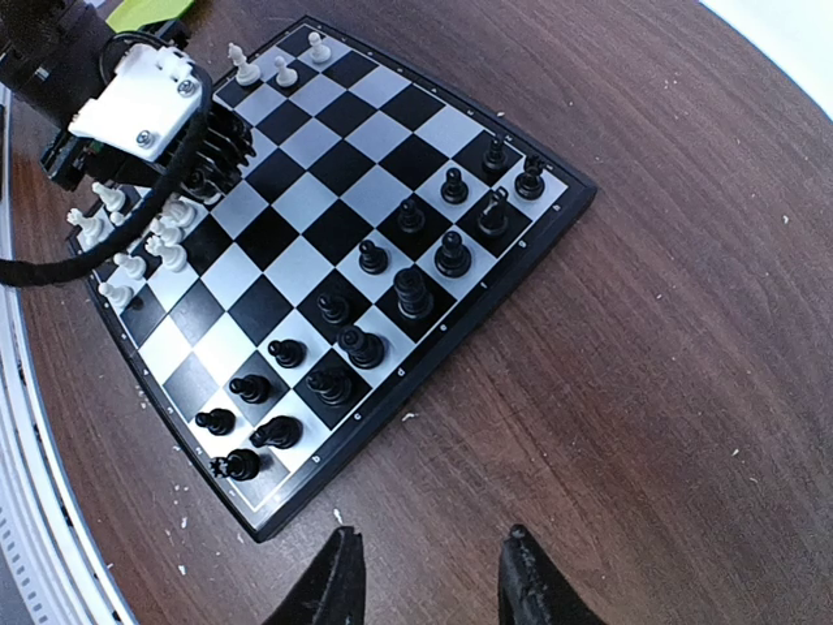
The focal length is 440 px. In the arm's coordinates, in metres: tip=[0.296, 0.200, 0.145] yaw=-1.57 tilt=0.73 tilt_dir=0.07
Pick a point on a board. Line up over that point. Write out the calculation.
Board: at (366, 136)
Where the gripper would land: (447, 492)
Offset right in the image ≈ -0.044 m
Offset up in the image ≈ 0.211 m
Image right, in the arm's axes = (cos(yaw), sin(yaw)) = (cos(-1.57), sin(-1.57)) = (0.001, -1.000)
Image up, in the arm's axes = (-sin(yaw), cos(yaw)) = (1.000, 0.001)
Move = offset right × image right + offset up × image up = -0.044 × (0.001, -1.000) + 0.211 × (1.000, 0.001) = (0.211, 0.044) m
New position = tip + move = (0.296, 0.200) + (0.211, 0.044) = (0.507, 0.244) m
Distance to move = √(0.211² + 0.044²) = 0.216 m
Lined up to begin with (within 0.02 m)? 0.216 ≥ 0.02, so no
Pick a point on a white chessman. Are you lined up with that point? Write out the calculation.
White chessman: at (247, 77)
Where the gripper would land: (447, 492)
Offset right in the image ≈ -0.139 m
Offset up in the image ≈ 0.281 m
Image right, in the arm's axes = (cos(yaw), sin(yaw)) = (cos(-1.57), sin(-1.57)) = (0.001, -1.000)
Image up, in the arm's axes = (-sin(yaw), cos(yaw)) = (1.000, 0.001)
Move = offset right × image right + offset up × image up = -0.139 × (0.001, -1.000) + 0.281 × (1.000, 0.001) = (0.281, 0.139) m
New position = tip + move = (0.296, 0.200) + (0.281, 0.139) = (0.577, 0.339) m
Distance to move = √(0.281² + 0.139²) = 0.313 m
Lined up (within 0.02 m)? 0.313 ≥ 0.02, so no
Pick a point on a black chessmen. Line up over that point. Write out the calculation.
Black chessmen: at (281, 432)
Where the gripper would land: (447, 492)
Offset right in the image ≈ -0.079 m
Offset up in the image ≈ 0.030 m
Image right, in the arm's axes = (cos(yaw), sin(yaw)) = (cos(-1.57), sin(-1.57)) = (0.001, -1.000)
Image up, in the arm's axes = (-sin(yaw), cos(yaw)) = (1.000, 0.001)
Move = offset right × image right + offset up × image up = -0.079 × (0.001, -1.000) + 0.030 × (1.000, 0.001) = (0.030, 0.079) m
New position = tip + move = (0.296, 0.200) + (0.030, 0.079) = (0.326, 0.279) m
Distance to move = √(0.030² + 0.079²) = 0.085 m
Lined up to begin with (within 0.02 m)? 0.085 ≥ 0.02, so no
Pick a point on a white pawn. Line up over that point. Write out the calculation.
White pawn: at (319, 52)
Where the gripper would land: (447, 492)
Offset right in the image ≈ -0.083 m
Offset up in the image ≈ 0.295 m
Image right, in the arm's axes = (cos(yaw), sin(yaw)) = (cos(-1.57), sin(-1.57)) = (0.001, -1.000)
Image up, in the arm's axes = (-sin(yaw), cos(yaw)) = (1.000, 0.001)
Move = offset right × image right + offset up × image up = -0.083 × (0.001, -1.000) + 0.295 × (1.000, 0.001) = (0.295, 0.083) m
New position = tip + move = (0.296, 0.200) + (0.295, 0.083) = (0.591, 0.283) m
Distance to move = √(0.295² + 0.083²) = 0.306 m
Lined up to begin with (within 0.02 m)? 0.306 ≥ 0.02, so no
